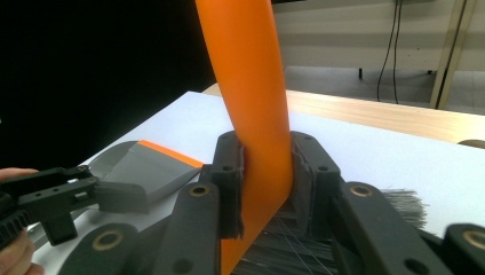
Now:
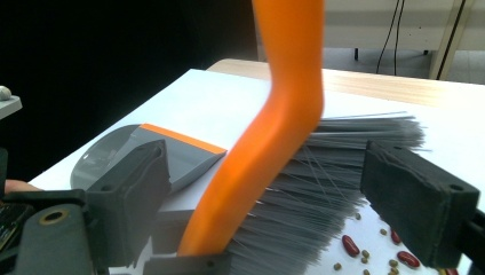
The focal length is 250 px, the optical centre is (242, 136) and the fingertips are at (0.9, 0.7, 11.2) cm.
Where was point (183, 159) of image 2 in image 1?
[166, 171]
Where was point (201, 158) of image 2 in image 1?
[182, 171]
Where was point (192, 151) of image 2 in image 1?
[176, 164]
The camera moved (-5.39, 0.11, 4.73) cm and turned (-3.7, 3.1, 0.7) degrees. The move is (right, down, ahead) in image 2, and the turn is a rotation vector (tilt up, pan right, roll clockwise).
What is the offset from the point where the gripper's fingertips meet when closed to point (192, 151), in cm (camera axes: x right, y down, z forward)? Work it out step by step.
Match in image 1: (176, 164)
Lens distortion: small
With the camera's turn undone = (176, 164) rotated by (3.7, -3.1, -0.7) degrees = (162, 149)
Shift in x = 162 - 192 = -30 px
Pixels from centre = 162 - 242 = -80 px
Depth = (focal length * move right - pixels from centre * move ahead) / shift = (250 * (-5.39) - (-80) * 4.73) / (-30) = (-1347.5 - (-378.4)) / (-30) = -969.1 / (-30) = 32.3 cm
Right of the camera = (x - centre x) * depth / focal length = (192 - 242) * 32.3 / 250 = -6.5 cm
Down from the camera = (y - centre y) * depth / focal length = (151 - 136) * 32.3 / 250 = 1.9 cm
From the fingertips = (right, down, depth) - fingertips = (-6.5, 1.9, 32.3) - (0.9, 0.7, 11.2) = (-7.4, 1.2, 21.1) cm
Between the fingers? no
